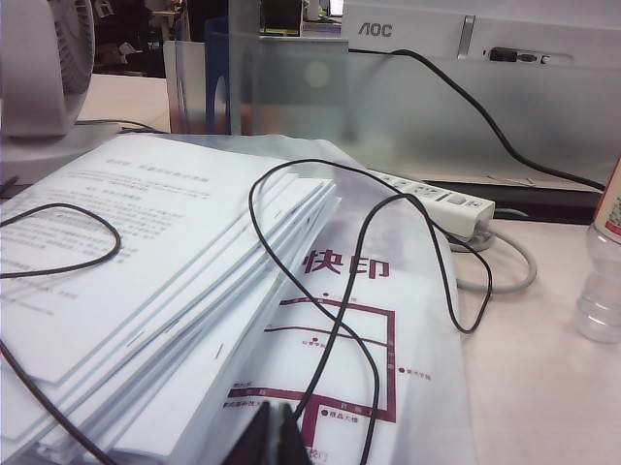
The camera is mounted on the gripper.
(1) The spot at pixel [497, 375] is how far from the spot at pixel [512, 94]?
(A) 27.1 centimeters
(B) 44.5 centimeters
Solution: B
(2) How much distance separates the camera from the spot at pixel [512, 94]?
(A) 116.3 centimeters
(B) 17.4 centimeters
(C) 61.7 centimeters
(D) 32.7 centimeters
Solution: C
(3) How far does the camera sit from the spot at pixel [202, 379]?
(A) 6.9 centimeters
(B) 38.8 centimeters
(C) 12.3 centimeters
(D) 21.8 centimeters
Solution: D
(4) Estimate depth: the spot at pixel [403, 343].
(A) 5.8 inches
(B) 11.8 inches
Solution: B
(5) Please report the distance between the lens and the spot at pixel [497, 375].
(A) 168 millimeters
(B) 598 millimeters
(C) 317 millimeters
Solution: C
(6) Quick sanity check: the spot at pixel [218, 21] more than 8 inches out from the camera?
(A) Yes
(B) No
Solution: A
